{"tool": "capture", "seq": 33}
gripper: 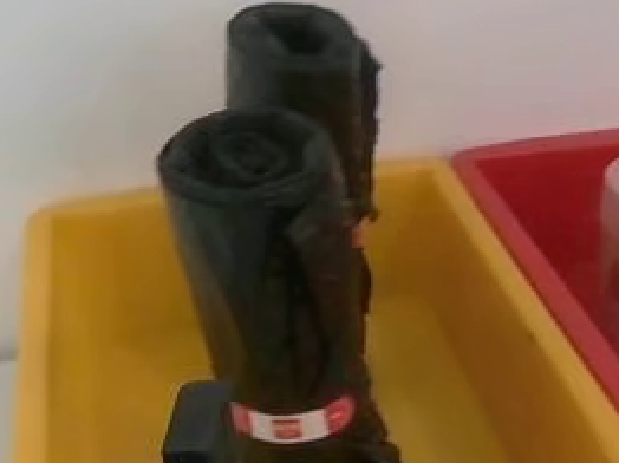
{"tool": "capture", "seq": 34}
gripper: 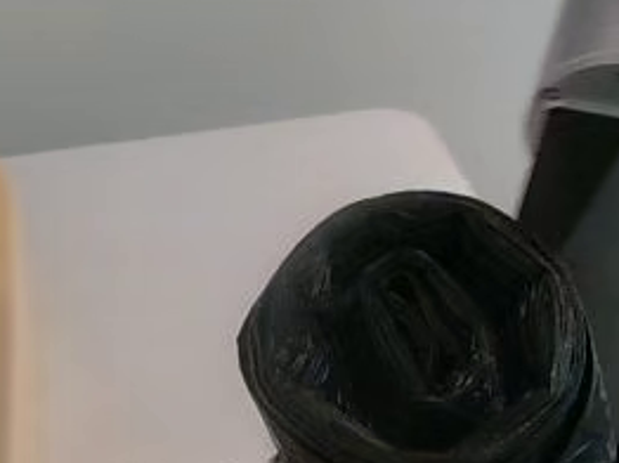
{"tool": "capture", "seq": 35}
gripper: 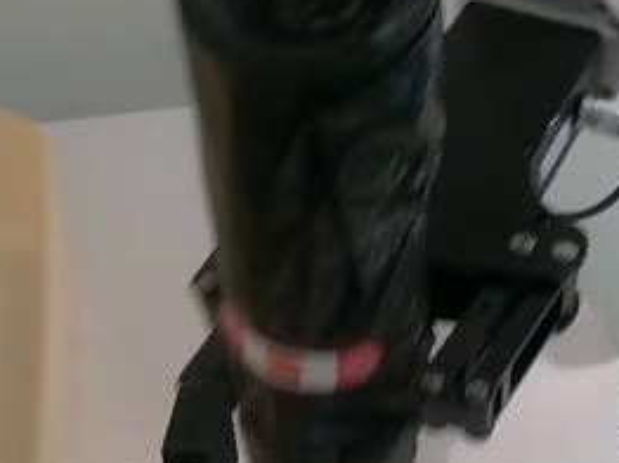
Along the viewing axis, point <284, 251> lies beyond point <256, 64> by 2 centimetres.
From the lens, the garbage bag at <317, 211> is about 14 centimetres away.
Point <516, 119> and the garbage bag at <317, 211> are 11 centimetres apart.
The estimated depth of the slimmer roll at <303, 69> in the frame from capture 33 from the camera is 29 centimetres.
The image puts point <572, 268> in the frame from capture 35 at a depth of 20 centimetres.
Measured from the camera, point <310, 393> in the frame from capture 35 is 17 centimetres away.
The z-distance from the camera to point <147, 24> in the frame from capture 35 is 84 centimetres.
